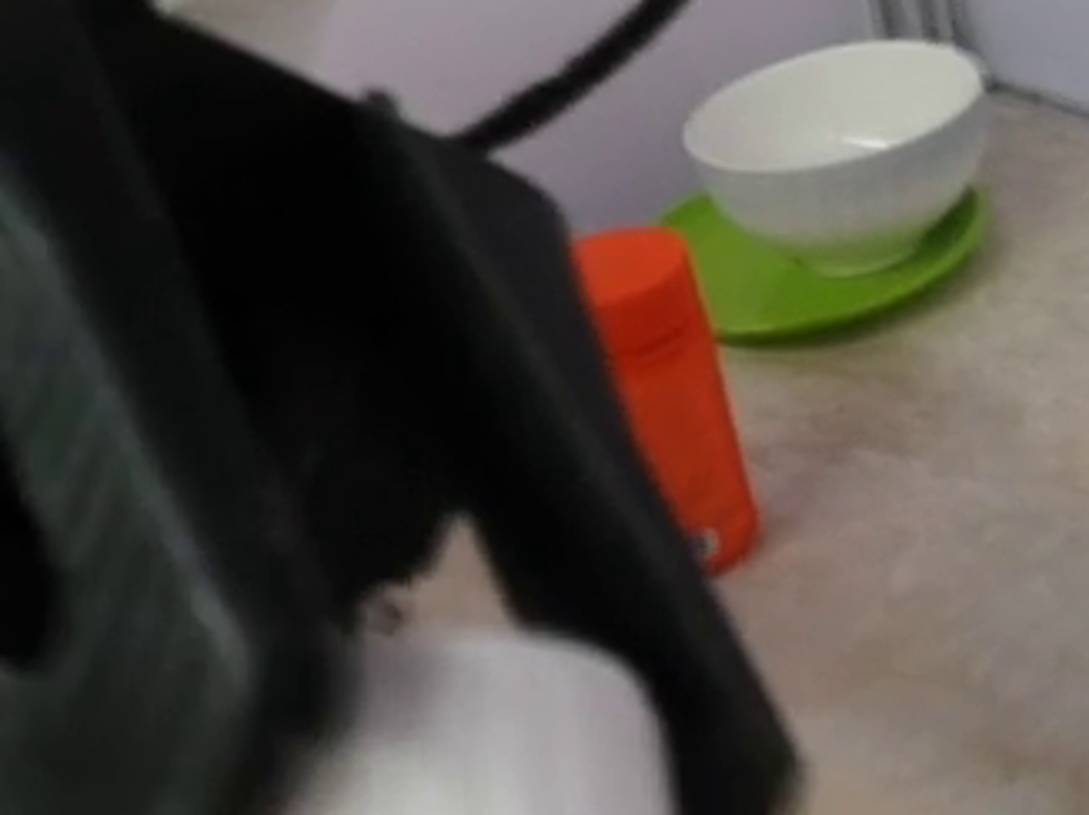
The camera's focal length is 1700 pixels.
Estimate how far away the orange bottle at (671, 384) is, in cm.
54.6
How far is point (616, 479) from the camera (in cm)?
11.8
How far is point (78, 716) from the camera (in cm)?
8.6
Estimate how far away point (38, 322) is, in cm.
9.4
